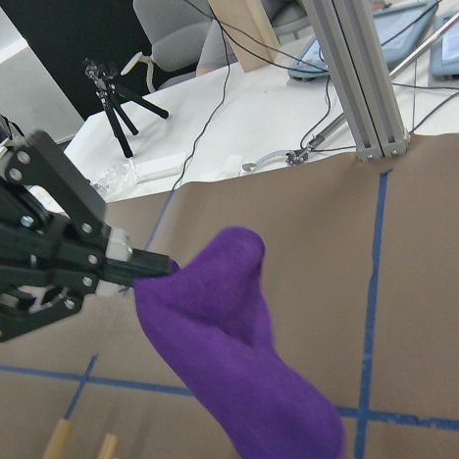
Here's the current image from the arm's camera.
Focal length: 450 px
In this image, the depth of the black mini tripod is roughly 128.2 cm.
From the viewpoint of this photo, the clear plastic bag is 123.2 cm away.
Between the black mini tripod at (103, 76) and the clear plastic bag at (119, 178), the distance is 30.3 cm.
